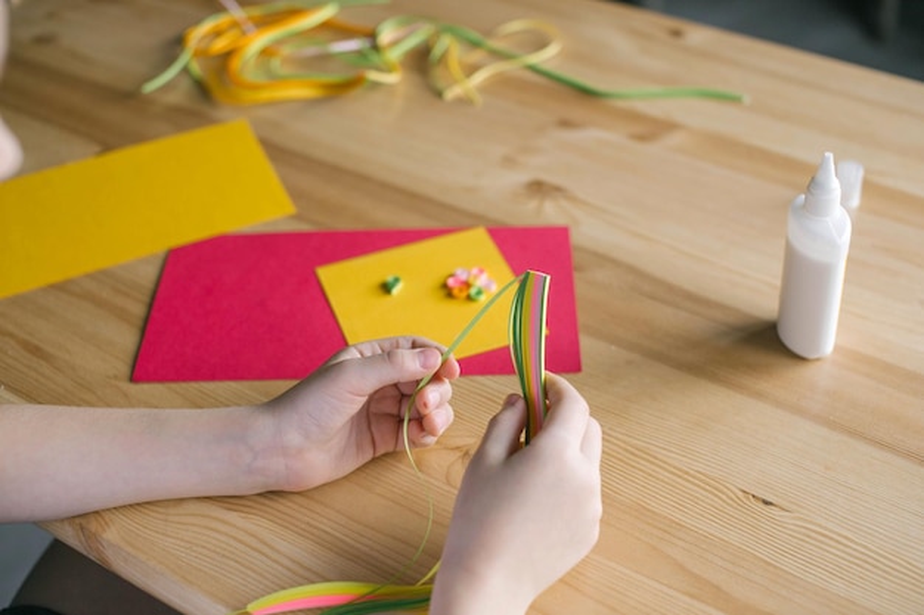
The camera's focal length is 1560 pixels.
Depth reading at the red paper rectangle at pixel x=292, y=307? Maybe 112.5cm.
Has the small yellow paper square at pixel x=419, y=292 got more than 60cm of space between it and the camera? yes
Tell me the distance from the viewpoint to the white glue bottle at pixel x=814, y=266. Maybe 99.6cm.
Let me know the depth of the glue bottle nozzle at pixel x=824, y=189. I'd estimate 98.1cm.
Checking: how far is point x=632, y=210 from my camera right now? That's 118.5cm.
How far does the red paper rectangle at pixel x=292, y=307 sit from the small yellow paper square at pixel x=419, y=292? Around 9.2cm, point to point.
